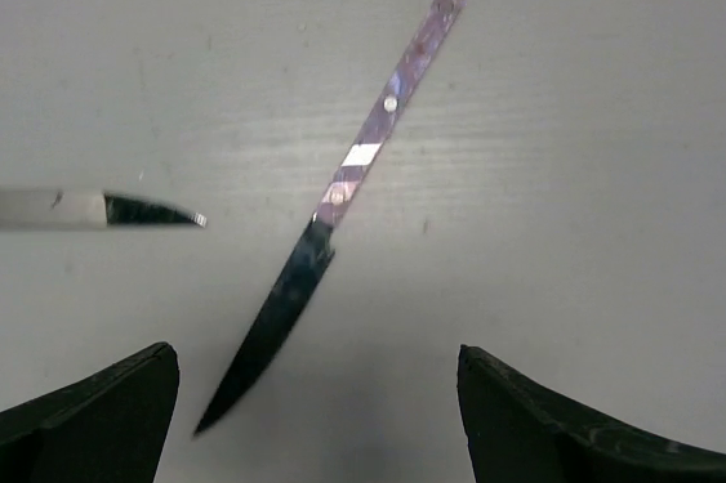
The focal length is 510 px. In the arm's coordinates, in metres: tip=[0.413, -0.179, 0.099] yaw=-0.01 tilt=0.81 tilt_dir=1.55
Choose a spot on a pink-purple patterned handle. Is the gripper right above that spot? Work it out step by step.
Pink-purple patterned handle: pixel (369, 155)
Spot straight below the gripper: (320, 322)
Gap right in the picture ≈ 0.021 m
Gap up in the picture ≈ 0.075 m
Picture right, in the arm's axes = (cos(yaw), sin(yaw)) = (cos(-0.01), sin(-0.01)) = (1.000, -0.010)
Picture up, in the arm's axes = (-sin(yaw), cos(yaw)) = (0.010, 1.000)
Move = gap right × picture right + gap up × picture up = 0.021 × (1.000, -0.010) + 0.075 × (0.010, 1.000) = (0.022, 0.075) m
New position = tip + move = (0.413, -0.179) + (0.022, 0.075) = (0.435, -0.104) m
Length of the move = √(0.022² + 0.075²) = 0.078 m
Lined up (within 0.02 m)? 0.078 ≥ 0.02, so no
